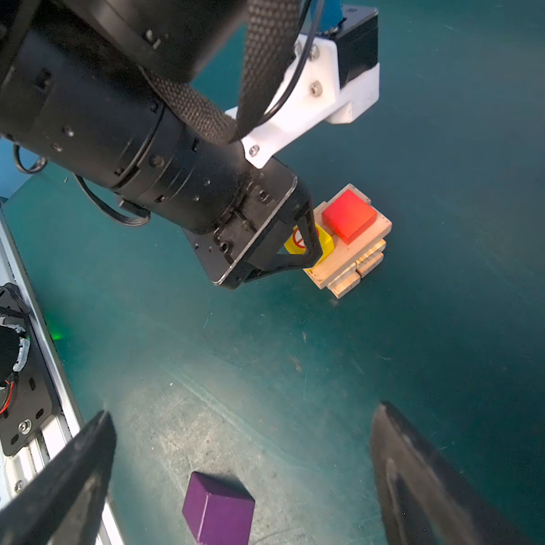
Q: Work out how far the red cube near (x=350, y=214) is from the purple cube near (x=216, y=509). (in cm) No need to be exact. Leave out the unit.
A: 23
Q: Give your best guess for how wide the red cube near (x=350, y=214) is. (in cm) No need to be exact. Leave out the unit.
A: 3
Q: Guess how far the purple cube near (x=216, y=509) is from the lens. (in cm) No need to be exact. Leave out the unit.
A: 22
